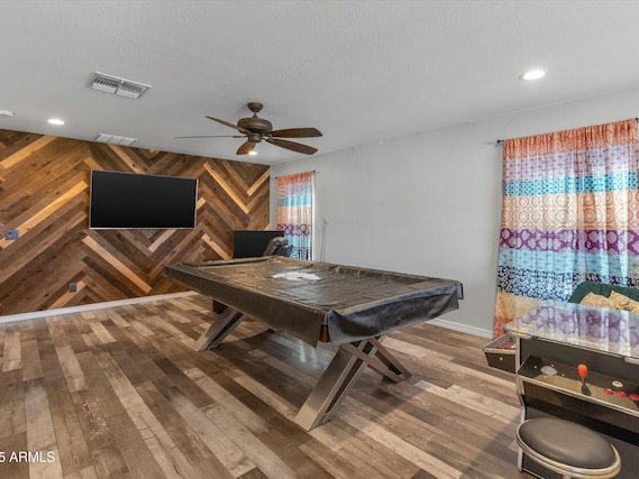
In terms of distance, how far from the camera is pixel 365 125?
3.89 m

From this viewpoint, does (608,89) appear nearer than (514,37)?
No

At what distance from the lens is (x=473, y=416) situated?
212 centimetres

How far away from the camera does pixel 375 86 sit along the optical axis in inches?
110

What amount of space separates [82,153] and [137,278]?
79.5 inches

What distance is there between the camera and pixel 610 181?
2.76 m

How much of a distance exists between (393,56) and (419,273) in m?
2.72

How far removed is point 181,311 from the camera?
483 cm

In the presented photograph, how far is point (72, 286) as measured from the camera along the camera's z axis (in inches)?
189

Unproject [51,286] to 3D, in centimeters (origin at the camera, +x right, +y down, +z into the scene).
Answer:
(-372, 65, 467)

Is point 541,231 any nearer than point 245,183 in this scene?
Yes

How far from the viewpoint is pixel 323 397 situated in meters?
2.15

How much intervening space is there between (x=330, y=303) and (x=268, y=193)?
5.28 m

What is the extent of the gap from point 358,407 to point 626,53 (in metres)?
3.08

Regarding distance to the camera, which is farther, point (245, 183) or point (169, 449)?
point (245, 183)

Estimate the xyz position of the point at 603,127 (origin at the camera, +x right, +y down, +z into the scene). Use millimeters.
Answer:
(2554, -1009, 2787)

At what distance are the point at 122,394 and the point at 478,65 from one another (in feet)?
11.9

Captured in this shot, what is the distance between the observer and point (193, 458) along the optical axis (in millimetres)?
1810

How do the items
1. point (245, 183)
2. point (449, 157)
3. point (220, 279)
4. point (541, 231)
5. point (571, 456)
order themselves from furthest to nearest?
point (245, 183), point (449, 157), point (541, 231), point (220, 279), point (571, 456)

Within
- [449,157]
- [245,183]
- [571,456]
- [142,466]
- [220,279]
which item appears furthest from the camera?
[245,183]

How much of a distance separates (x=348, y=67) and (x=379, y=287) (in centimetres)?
169

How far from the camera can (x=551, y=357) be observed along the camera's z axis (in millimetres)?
1488

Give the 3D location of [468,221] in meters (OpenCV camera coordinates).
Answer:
(1.77, -0.21, 3.75)
